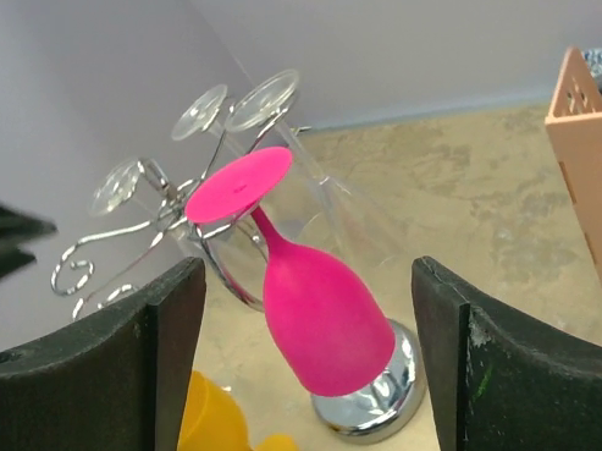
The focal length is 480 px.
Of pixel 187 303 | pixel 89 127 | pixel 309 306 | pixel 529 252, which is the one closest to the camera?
pixel 187 303

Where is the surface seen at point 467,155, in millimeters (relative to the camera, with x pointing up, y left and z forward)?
(104, -247, 705)

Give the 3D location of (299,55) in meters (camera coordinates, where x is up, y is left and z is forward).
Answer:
(0.320, 0.002, 0.897)

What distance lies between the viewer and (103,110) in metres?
0.81

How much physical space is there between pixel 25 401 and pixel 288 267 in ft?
0.86

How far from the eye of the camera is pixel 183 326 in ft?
0.41

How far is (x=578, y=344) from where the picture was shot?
0.269 feet

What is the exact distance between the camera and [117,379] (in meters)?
0.08

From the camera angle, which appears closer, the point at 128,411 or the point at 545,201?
the point at 128,411

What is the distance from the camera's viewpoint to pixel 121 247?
83.8 cm

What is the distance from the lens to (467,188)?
663mm

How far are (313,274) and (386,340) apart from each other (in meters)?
0.08

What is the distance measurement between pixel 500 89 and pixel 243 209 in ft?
2.06

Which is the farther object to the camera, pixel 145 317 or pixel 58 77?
pixel 58 77

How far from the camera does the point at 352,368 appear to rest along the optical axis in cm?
32.9

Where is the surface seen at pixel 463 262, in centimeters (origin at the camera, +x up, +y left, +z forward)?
(-4.5, -20.1, 58.9)

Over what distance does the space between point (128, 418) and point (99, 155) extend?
793 mm

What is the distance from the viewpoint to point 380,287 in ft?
2.10

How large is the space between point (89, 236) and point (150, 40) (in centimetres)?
36.4

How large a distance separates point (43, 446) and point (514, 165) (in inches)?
26.31

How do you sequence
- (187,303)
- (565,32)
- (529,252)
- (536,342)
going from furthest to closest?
(565,32), (529,252), (187,303), (536,342)

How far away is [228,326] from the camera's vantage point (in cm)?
76.8

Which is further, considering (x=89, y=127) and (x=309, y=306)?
(x=89, y=127)
